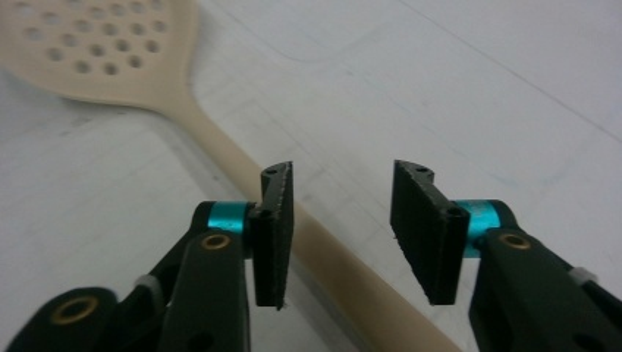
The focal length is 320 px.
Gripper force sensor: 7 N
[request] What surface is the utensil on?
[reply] A whitish, scuffed flat surface
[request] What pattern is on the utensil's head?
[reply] It has rows of small round holes.
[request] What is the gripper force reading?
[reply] 7 N
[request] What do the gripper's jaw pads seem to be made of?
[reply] Black plastic or rubber
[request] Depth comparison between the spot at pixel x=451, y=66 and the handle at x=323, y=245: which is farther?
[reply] The spot at pixel x=451, y=66
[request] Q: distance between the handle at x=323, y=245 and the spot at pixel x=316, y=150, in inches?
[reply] 2.0 in
